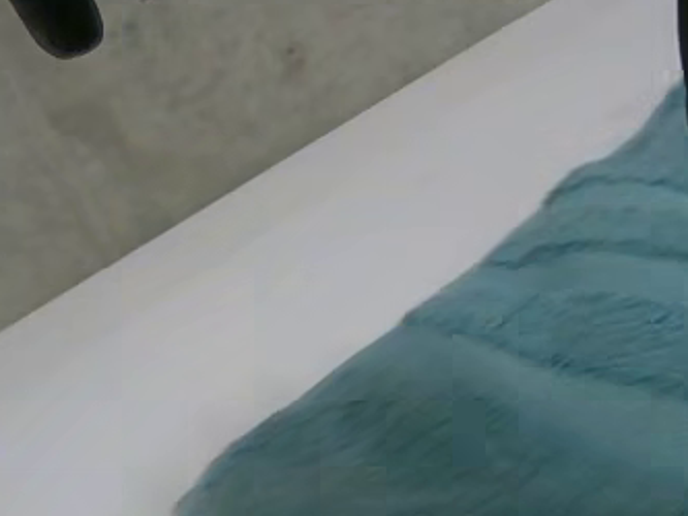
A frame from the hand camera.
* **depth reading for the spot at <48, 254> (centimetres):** 62
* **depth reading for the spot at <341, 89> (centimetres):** 73
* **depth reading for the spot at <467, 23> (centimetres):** 79
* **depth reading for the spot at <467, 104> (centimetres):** 66
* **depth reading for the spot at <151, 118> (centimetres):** 65
